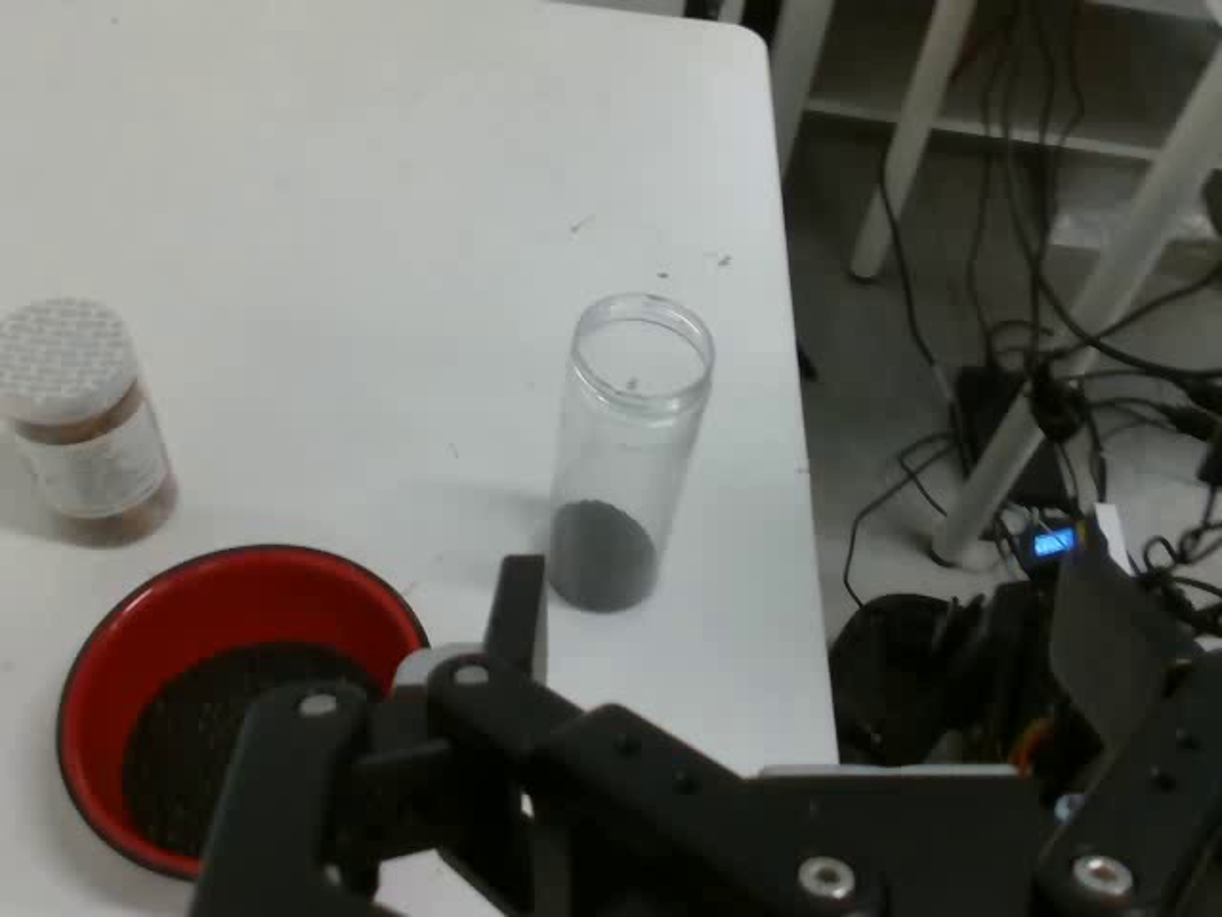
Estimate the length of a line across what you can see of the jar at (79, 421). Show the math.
Actual span ≈ 12.8 cm
Opposite edges: (41, 303), (119, 541)
Span in pixels = √((119 - 41)² + (541 - 303)²) = 250 px
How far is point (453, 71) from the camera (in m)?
0.872
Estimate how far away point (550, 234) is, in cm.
78.1
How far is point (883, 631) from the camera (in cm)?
110.0
